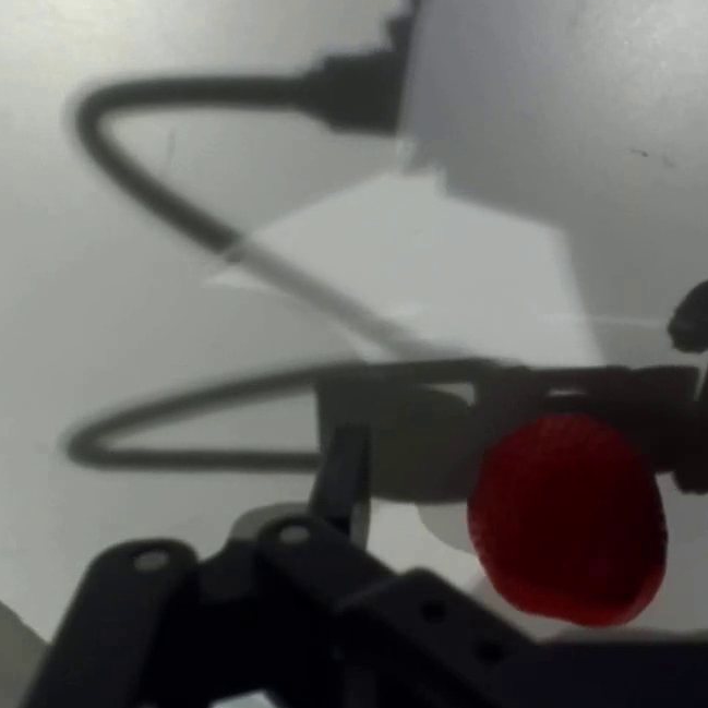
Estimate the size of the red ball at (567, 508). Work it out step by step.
Physical span ≈ 4.3 cm
Edge pixels: (567, 415), (567, 620)
Apparent span = 620 - 415 = 205 px
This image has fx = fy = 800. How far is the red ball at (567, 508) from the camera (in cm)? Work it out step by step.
Distance from the camera = focal length × physical span / apparent span = 800 × 4.3 / 205 = 16.8 cm
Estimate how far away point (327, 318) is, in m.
0.181
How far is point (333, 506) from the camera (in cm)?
12.6
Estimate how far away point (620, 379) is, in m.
0.193
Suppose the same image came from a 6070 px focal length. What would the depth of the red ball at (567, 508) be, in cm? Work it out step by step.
Distance from the camera = focal length × physical span / apparent span = 6070 × 4.3 / 205 = 127.3 cm
